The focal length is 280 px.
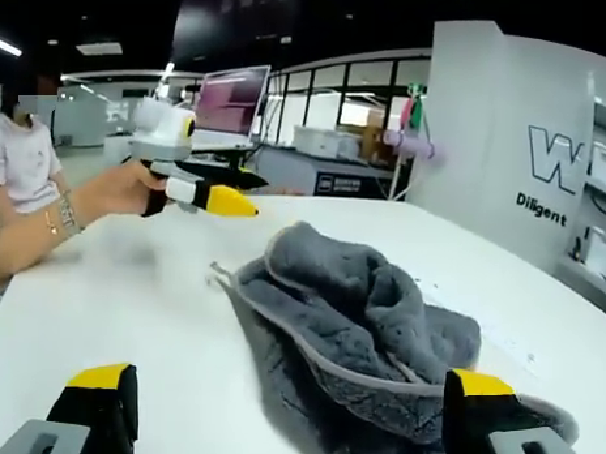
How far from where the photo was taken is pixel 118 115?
15.340 ft

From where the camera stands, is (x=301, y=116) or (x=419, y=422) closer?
(x=419, y=422)

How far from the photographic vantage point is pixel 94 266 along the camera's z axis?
28.4cm

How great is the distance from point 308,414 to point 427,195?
2.724 meters

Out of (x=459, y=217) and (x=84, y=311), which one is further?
(x=459, y=217)

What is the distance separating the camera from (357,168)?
2.473 metres

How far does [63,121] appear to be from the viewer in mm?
3995

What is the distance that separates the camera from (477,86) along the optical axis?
6.531ft

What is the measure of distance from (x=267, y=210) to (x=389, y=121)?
3.653 meters

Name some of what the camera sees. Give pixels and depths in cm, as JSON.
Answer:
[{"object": "monitor", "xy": [230, 103], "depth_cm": 79.4}, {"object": "towel", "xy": [367, 338], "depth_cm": 17.3}]

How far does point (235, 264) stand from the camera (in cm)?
37.0

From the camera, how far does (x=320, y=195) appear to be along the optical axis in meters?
2.399

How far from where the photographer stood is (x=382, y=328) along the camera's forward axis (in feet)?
0.621

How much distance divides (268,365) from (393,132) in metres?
2.237

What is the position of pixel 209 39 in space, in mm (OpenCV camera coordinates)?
(-292, -627, 720)

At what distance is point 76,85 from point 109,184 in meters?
6.667

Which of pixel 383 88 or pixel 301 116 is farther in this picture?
pixel 301 116

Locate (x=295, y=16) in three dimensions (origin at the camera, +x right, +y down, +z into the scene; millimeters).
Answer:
(-7, -533, 546)
